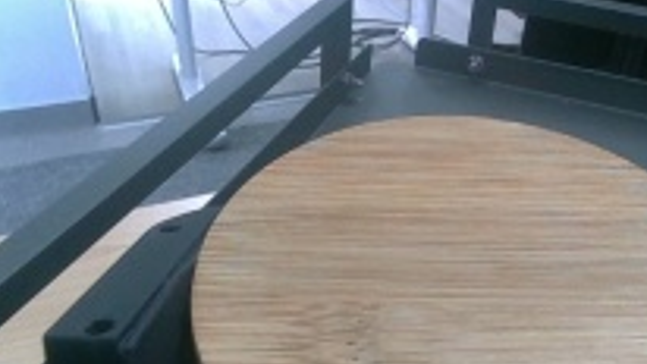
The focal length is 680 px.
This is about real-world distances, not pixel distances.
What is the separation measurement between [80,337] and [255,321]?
1.7cm

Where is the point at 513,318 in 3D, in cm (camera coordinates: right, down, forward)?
(2.1, 1.5, 7.3)

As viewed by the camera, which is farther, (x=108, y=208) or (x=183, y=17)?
(x=183, y=17)

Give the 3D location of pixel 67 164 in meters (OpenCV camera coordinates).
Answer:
(-0.603, -0.039, 1.713)

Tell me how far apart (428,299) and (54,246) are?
124 millimetres

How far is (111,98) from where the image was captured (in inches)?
79.09

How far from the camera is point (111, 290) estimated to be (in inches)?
3.04

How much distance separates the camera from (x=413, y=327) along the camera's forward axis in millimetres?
73

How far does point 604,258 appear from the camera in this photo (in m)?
0.080

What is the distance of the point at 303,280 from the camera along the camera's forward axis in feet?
0.258

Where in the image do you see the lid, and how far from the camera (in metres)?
(478, 327), 0.072 metres

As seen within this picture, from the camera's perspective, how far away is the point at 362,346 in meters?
0.071

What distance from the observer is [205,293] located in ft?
0.255

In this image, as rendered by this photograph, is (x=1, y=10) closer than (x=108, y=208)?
No

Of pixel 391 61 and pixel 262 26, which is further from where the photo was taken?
pixel 262 26

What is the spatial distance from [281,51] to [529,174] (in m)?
0.180

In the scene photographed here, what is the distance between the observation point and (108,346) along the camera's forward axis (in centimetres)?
6.8

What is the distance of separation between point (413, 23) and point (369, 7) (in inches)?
7.80
